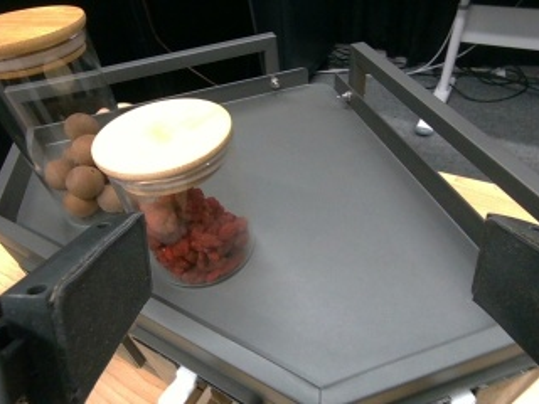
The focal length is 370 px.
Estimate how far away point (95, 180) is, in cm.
24.1
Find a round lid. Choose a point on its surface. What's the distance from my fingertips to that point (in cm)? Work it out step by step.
Where the fingertips would meet: at (307, 223), depth ≈ 11.2 cm
Round lid: at (169, 135), depth ≈ 17.3 cm
Ahead = object depth − fingertip depth = 17.3 − 11.2 = 6.1 cm
Right of the fingertips ≈ -6.1 cm
Down from the fingertips ≈ -3.8 cm
Total distance = √(ahead² + right² + down²) = √(6.1² + (-6.1)² + (-3.8)²) = 9.4 cm
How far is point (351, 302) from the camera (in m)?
0.198
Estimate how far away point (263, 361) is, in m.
0.158
